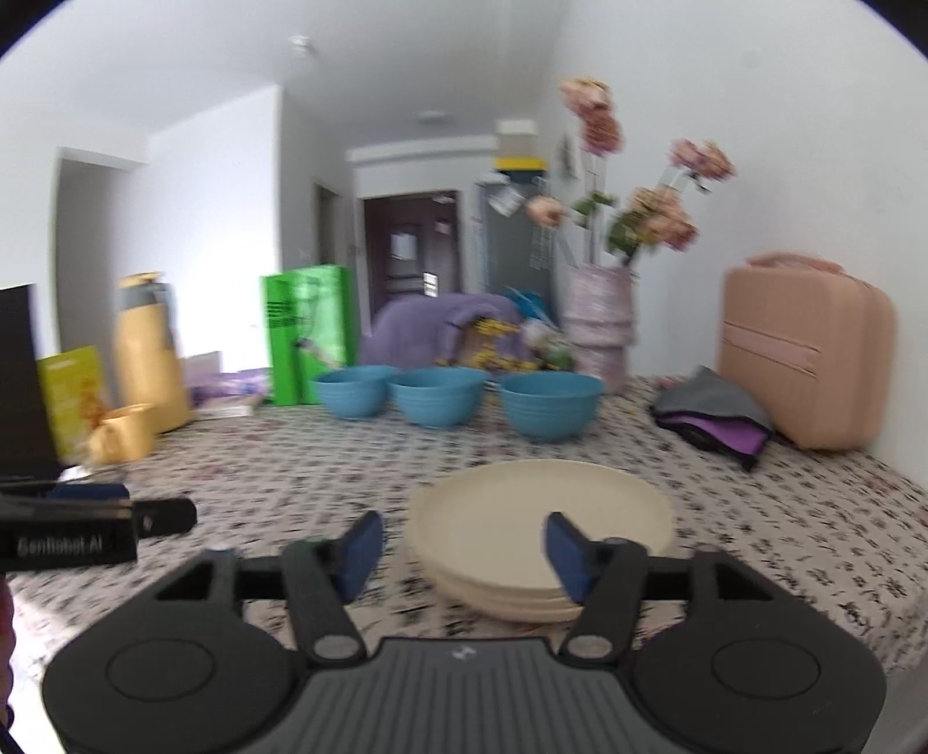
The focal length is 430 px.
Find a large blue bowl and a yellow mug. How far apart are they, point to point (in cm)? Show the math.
Large blue bowl: at (549, 406), depth ≈ 52.8 cm
Yellow mug: at (123, 435), depth ≈ 54.3 cm
Gap in the image plane ≈ 66.5 cm
Depth gap = 54.3 - 52.8 = 1.5 cm
Distance = √(gap in the image plane² + depth gap²) = √(66.5² + 1.5²) = 66.5 cm
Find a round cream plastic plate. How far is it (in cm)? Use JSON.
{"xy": [475, 525], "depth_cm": 37.5}
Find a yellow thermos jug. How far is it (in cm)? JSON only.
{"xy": [149, 373], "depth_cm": 66.3}
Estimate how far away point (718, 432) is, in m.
0.486
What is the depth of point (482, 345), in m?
1.426
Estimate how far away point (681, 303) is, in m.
1.123
